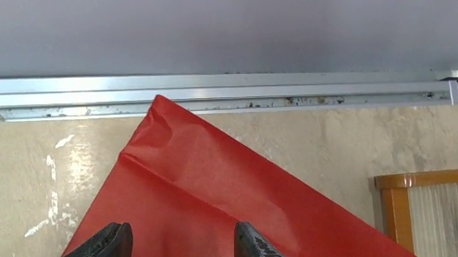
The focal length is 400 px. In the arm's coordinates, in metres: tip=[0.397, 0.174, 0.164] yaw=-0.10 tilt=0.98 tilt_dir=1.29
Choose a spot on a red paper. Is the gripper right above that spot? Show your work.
Red paper: at (191, 183)
Spot straight below the gripper: (154, 223)
Offset right in the picture ≈ 0.019 m
Offset up in the picture ≈ 0.021 m
Picture right, in the arm's axes = (cos(yaw), sin(yaw)) = (cos(-0.10), sin(-0.10)) = (0.995, -0.100)
Picture up, in the arm's axes = (-sin(yaw), cos(yaw)) = (0.100, 0.995)
Move = offset right × picture right + offset up × picture up = 0.019 × (0.995, -0.100) + 0.021 × (0.100, 0.995) = (0.021, 0.019) m
Goal = tip + move = (0.397, 0.174) + (0.021, 0.019) = (0.418, 0.193) m
Length of the move = √(0.021² + 0.019²) = 0.028 m
Lined up (within 0.02 m)? 0.028 ≥ 0.02, so no
